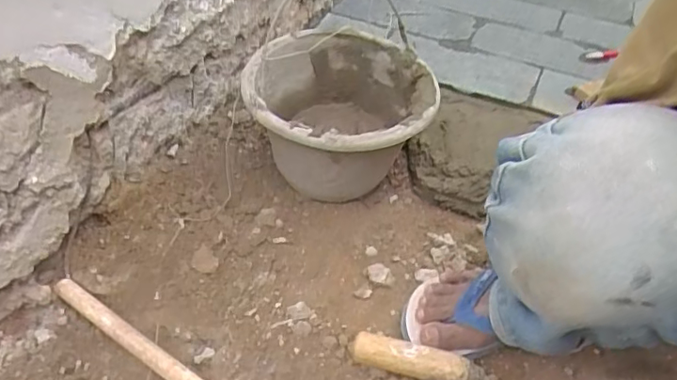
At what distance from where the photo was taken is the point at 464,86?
3.350ft

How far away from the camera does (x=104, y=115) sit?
73.2 centimetres

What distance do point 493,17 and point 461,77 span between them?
0.940 ft

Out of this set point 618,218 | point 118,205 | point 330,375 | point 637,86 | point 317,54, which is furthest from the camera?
point 317,54

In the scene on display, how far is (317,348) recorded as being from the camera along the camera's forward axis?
633 mm

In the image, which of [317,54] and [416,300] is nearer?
[416,300]

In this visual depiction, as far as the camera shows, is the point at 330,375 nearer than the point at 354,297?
Yes

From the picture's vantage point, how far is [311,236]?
2.566 ft

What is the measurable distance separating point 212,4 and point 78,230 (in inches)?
17.17

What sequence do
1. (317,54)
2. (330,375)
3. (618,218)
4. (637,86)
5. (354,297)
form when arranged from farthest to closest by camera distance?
(317,54)
(354,297)
(330,375)
(637,86)
(618,218)

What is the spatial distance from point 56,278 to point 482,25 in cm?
96.2

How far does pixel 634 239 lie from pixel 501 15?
1.053m

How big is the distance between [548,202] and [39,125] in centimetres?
55.9

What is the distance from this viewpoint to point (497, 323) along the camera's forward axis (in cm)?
60.3

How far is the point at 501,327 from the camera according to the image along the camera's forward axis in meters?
0.599

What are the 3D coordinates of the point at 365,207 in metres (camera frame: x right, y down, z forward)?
(0.040, 0.026, 0.832)

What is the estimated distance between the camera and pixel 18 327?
2.193 feet

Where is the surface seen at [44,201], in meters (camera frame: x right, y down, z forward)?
(-0.340, 0.014, 0.648)

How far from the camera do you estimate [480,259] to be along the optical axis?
74.7cm

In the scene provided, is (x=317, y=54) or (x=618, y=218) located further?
(x=317, y=54)

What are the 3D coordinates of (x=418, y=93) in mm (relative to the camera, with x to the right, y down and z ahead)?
(111, -133, 771)

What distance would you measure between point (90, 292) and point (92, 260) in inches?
1.96

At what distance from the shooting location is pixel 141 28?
2.537 ft
